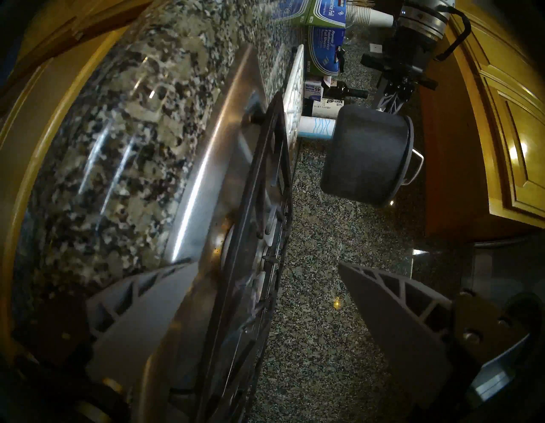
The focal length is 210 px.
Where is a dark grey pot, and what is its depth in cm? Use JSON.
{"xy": [366, 156], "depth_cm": 26.6}
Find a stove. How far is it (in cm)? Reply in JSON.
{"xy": [206, 177], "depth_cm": 13.3}
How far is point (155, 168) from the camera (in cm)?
9.7
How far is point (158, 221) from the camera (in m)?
0.105
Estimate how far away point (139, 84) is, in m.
0.083
